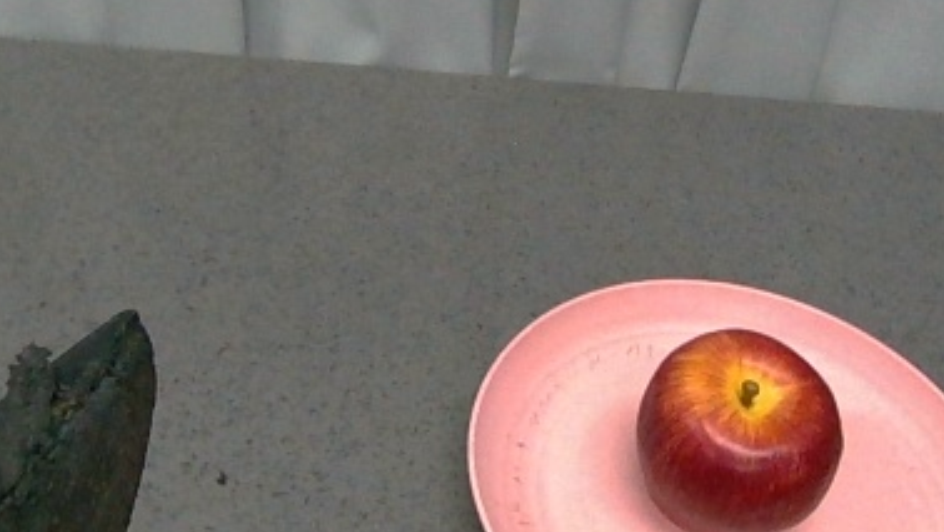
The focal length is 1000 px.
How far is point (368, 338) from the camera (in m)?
0.509
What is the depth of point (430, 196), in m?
0.619
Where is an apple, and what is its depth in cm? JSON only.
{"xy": [737, 420], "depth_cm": 37.8}
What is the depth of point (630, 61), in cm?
74.8
